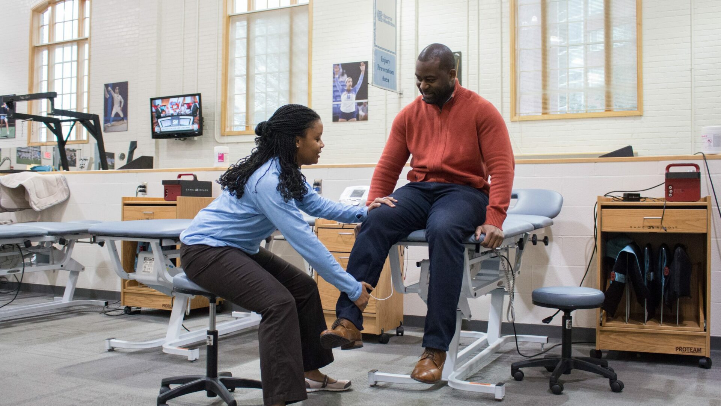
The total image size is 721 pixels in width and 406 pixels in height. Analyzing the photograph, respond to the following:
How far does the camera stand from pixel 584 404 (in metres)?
2.36

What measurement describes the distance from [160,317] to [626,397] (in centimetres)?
329

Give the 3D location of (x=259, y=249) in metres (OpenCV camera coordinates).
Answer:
(-0.42, 0.19, 2.38)

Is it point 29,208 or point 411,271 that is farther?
point 29,208

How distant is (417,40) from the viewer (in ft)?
22.1

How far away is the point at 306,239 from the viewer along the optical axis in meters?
2.04

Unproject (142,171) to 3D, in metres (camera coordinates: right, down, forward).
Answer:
(-1.90, -0.27, 4.95)

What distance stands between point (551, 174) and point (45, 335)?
3459 millimetres

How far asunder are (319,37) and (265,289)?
19.4 feet

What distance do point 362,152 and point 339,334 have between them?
519 centimetres

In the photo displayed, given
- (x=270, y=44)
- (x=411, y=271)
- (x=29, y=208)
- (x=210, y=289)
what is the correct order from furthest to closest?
(x=270, y=44) > (x=29, y=208) > (x=411, y=271) > (x=210, y=289)

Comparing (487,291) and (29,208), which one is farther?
(29,208)

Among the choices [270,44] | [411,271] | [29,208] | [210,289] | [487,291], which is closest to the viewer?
[210,289]

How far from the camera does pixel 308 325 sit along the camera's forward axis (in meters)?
2.31

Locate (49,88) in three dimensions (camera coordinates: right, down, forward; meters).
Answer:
(-5.26, -1.93, 9.62)

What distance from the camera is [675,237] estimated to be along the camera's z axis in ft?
11.1

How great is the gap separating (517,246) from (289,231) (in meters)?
1.78

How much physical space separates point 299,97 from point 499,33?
272cm

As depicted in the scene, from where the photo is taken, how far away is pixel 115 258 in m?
3.49

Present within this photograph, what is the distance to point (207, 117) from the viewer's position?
26.5 ft

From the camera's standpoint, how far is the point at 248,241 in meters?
2.21

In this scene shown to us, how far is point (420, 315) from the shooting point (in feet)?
13.1

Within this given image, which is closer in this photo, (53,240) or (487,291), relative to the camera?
(487,291)
